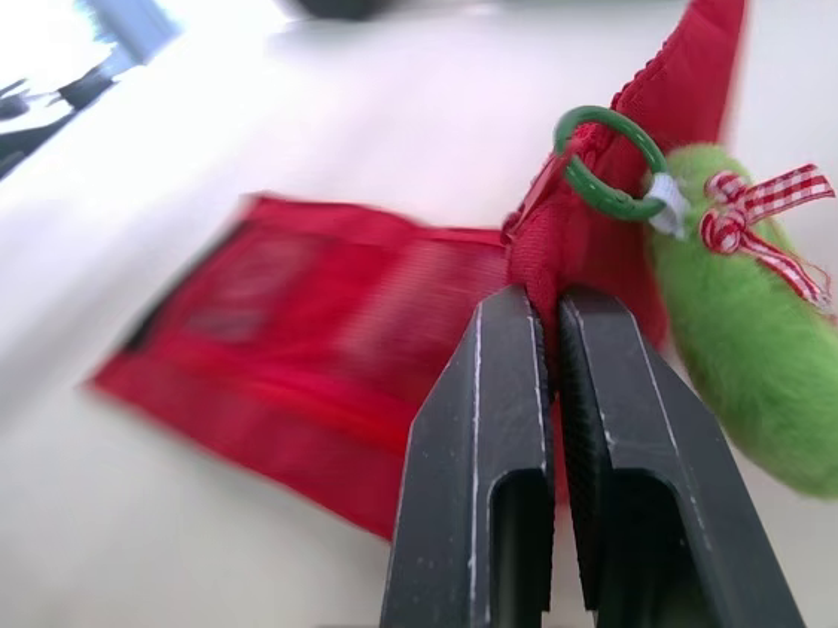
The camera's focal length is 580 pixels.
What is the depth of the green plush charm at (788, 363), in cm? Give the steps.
Real size ≈ 7.0 cm
Edges: (710, 144), (835, 496)
Size in the image = sqrt((835 - 710)^2 + (496 - 144)^2) = 374 px
Distance from the camera = focal length * real size / size in the image = 580 * 7.0 / 374 = 10.9 cm
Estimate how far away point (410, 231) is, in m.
0.368
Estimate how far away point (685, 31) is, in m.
0.125
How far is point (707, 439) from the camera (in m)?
0.063
